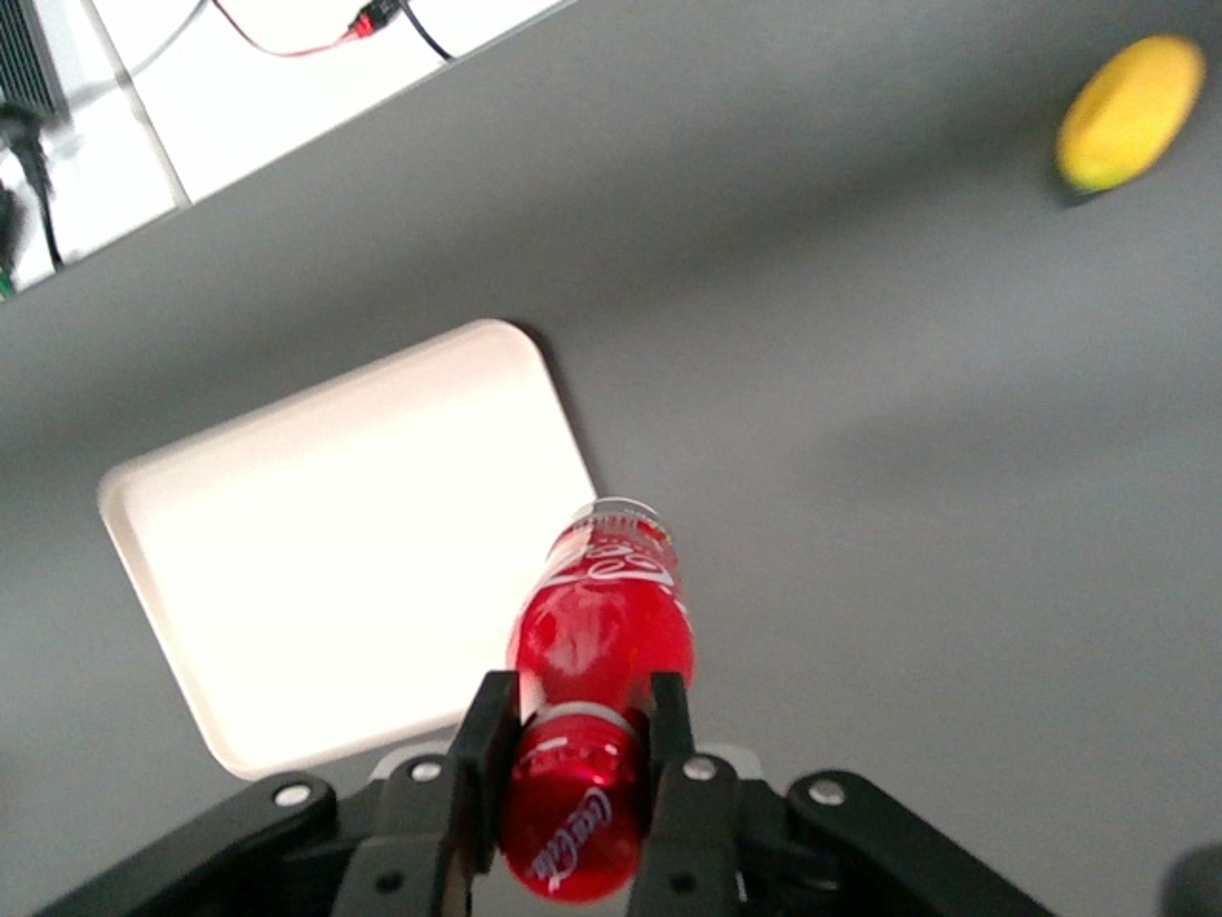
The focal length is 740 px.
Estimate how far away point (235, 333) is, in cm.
53.0
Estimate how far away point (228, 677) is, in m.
0.575
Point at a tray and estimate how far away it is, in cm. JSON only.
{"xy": [342, 533], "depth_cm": 54.3}
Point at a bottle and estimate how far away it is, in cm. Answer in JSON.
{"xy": [596, 633], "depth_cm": 16.4}
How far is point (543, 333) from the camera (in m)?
0.502
